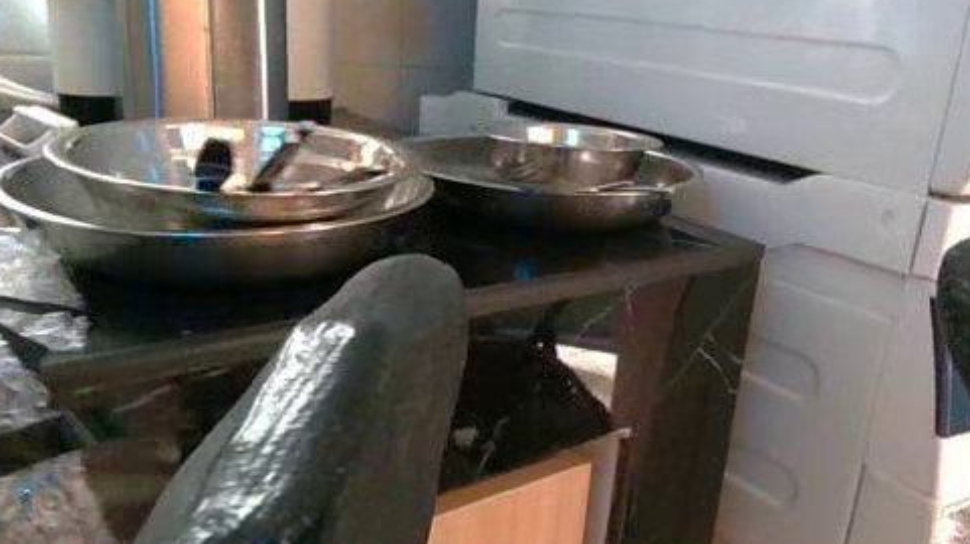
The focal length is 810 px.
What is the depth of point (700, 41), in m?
0.544
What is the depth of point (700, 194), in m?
0.547
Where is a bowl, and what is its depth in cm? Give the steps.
Location: (549, 154)
Edge pixels: (491, 148), (640, 162)
Span in pixels = √((640 − 491)² + (162 − 148)²) = 150 px
Physical span ≈ 9.9 cm
Distance = focal length × physical span ÷ span in pixels = 810 × 9.9 ÷ 150 = 53.5 cm
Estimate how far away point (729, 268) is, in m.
0.441
